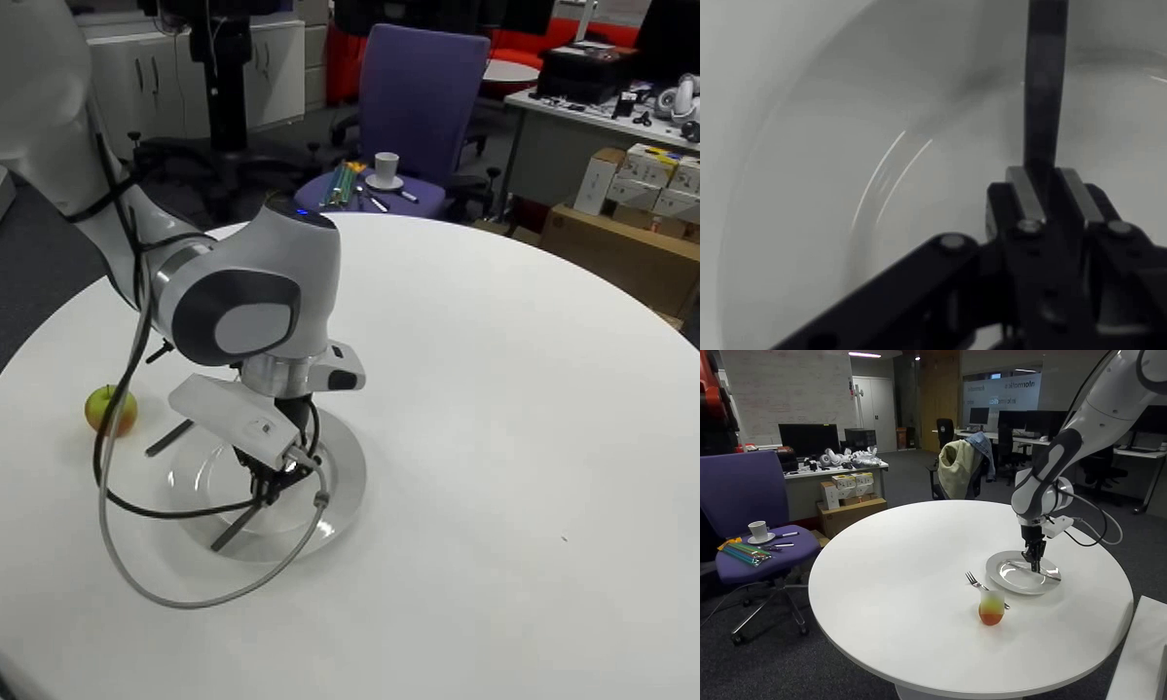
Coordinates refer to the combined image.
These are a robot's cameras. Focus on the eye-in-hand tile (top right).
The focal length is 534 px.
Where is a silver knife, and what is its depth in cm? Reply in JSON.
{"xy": [1047, 38], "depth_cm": 15.9}
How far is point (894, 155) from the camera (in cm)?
18.5
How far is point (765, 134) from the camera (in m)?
0.171
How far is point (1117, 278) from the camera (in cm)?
11.0
